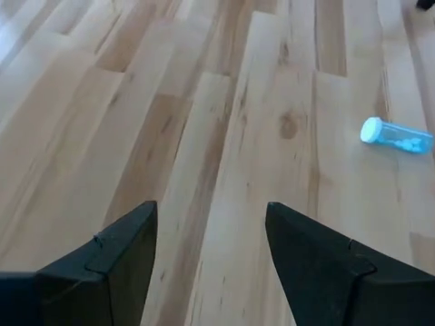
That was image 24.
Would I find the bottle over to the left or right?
right
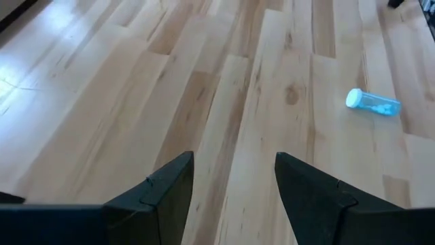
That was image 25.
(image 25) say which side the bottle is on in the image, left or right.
right
